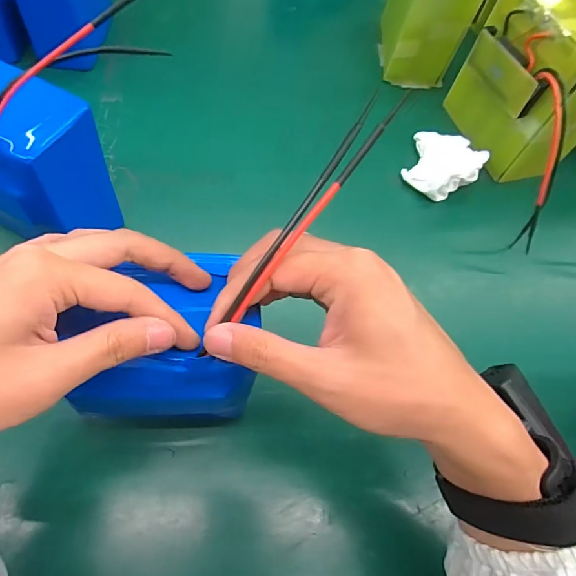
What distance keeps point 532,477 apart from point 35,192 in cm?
34.7

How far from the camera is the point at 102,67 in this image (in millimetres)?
535

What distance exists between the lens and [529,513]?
200 millimetres

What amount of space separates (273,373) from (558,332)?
1.170 feet

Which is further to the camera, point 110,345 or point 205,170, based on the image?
point 205,170

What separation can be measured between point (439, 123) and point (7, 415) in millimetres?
571

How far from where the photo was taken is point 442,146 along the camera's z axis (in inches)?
20.39

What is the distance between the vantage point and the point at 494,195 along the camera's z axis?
0.529m

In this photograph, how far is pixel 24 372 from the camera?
14.8cm

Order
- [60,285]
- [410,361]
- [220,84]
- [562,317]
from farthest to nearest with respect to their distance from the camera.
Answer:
[220,84]
[562,317]
[410,361]
[60,285]

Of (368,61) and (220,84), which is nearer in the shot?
(220,84)

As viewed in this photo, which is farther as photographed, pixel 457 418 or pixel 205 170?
pixel 205 170

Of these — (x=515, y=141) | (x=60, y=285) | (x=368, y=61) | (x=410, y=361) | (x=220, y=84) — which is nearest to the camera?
(x=60, y=285)

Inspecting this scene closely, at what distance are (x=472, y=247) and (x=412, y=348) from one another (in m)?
0.344

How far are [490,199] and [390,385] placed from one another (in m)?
0.410

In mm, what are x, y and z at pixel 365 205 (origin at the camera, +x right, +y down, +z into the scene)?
(81, -91, 494)

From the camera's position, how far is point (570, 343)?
436 mm

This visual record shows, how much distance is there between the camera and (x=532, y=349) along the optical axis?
0.438 metres

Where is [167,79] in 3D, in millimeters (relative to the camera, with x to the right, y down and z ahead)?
(-171, -287, 573)

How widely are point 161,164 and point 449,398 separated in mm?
420

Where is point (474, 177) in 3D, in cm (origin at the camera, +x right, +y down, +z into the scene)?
(19.4, -11.8, 49.9)

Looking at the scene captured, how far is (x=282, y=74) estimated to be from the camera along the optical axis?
2.175 feet

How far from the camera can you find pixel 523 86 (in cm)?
46.1
